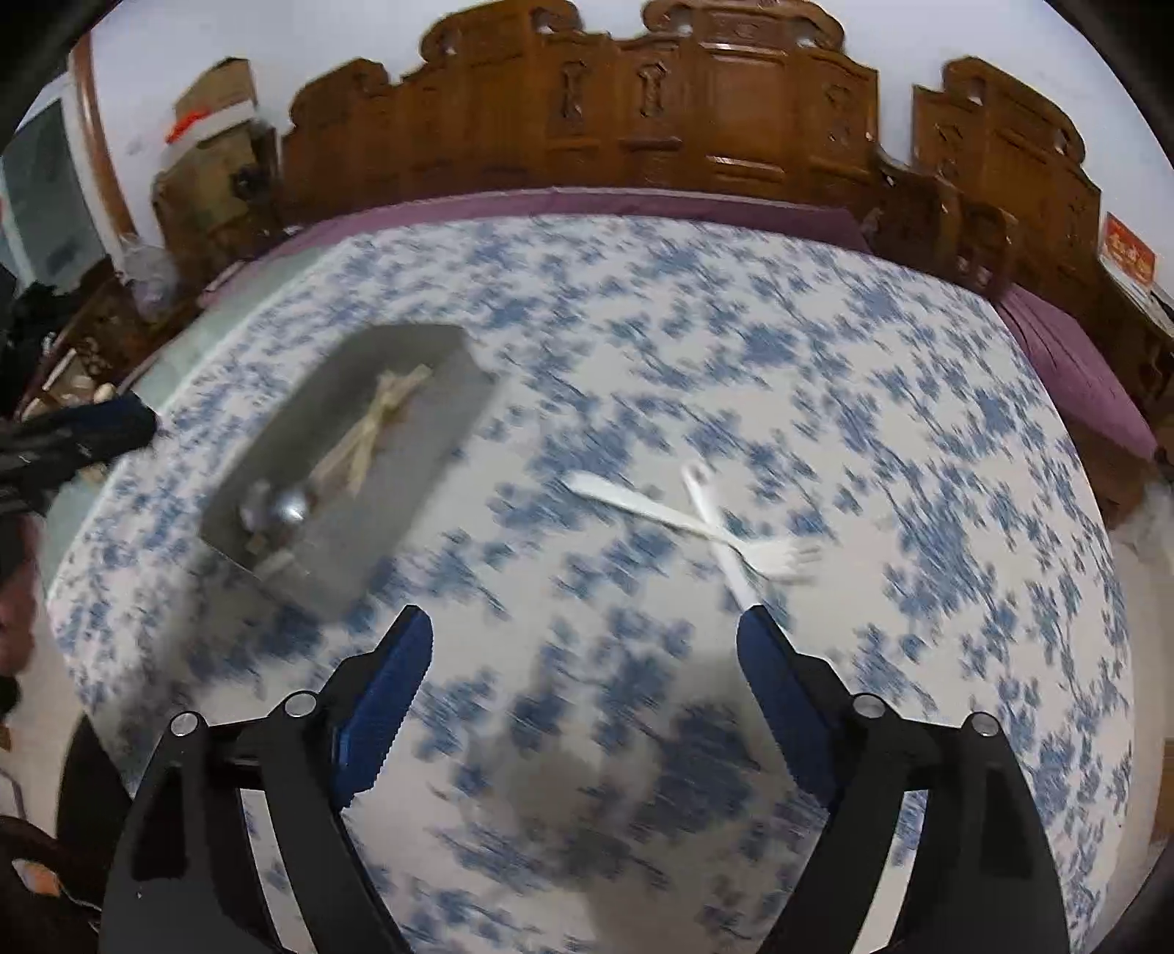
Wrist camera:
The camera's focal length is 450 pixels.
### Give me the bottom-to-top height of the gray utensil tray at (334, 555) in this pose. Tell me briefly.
I'd say 56 mm.

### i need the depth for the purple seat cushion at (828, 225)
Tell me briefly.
Approximately 784 mm.

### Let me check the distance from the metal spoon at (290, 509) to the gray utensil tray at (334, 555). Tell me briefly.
It's about 104 mm.

